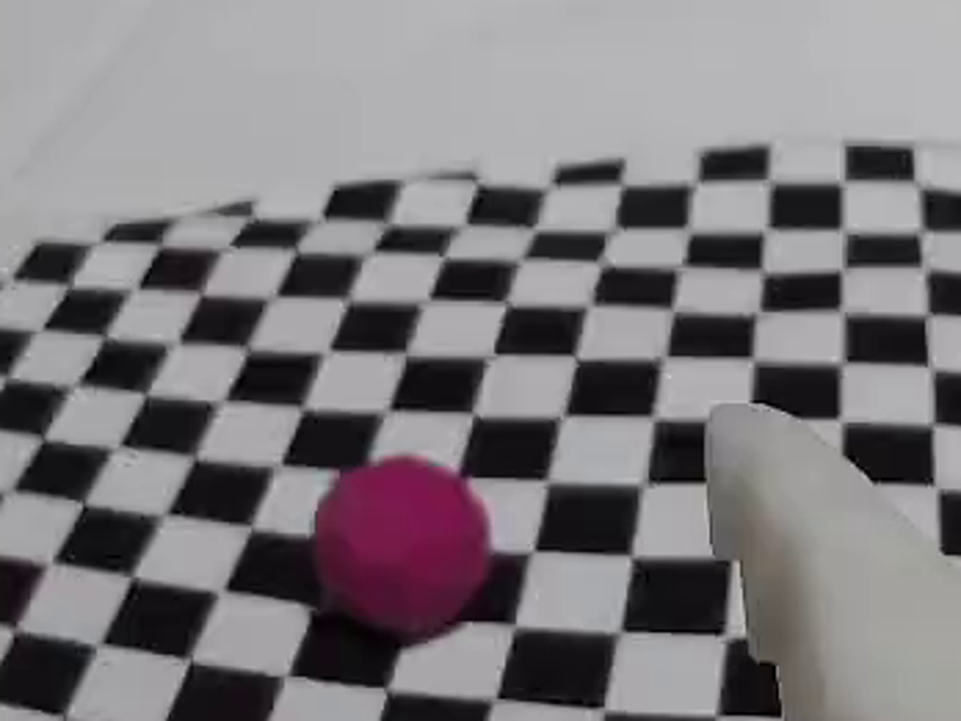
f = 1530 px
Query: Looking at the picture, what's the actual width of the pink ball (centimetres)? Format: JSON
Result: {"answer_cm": 3.2}
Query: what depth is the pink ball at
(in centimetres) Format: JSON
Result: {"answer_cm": 26.3}
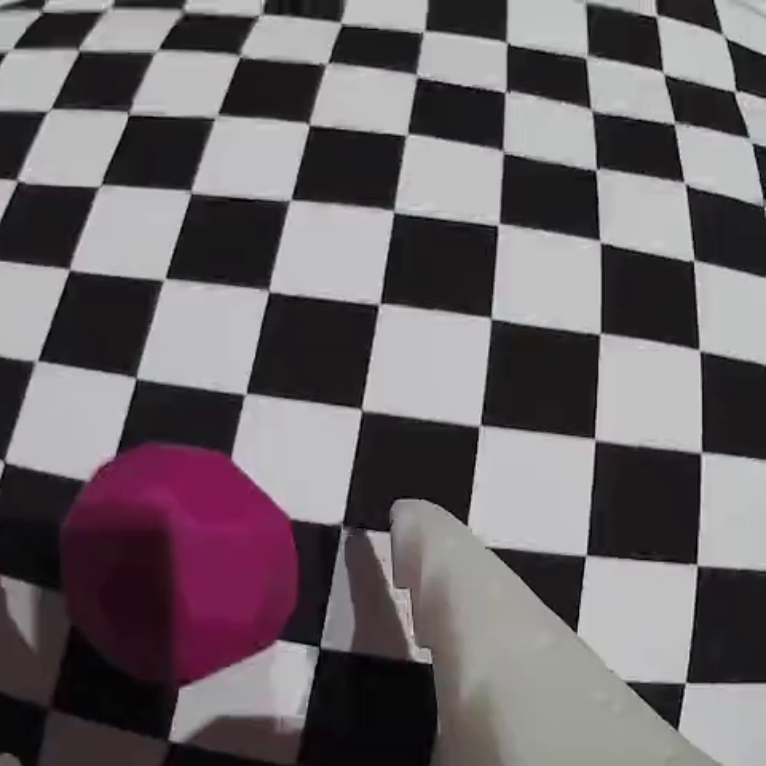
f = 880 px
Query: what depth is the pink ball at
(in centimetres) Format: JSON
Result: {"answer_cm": 10.6}
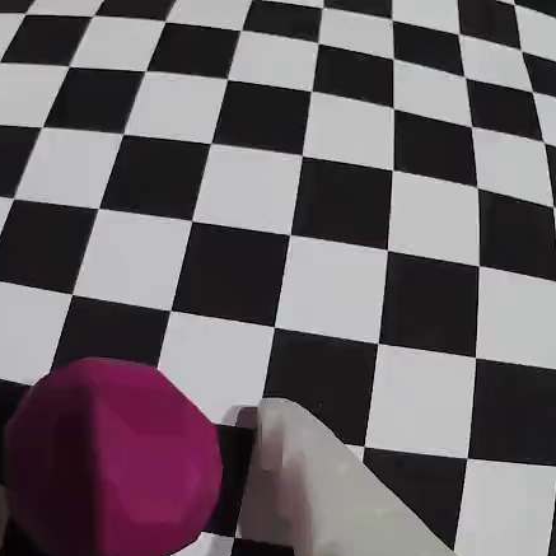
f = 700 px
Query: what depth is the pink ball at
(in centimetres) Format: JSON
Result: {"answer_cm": 9.1}
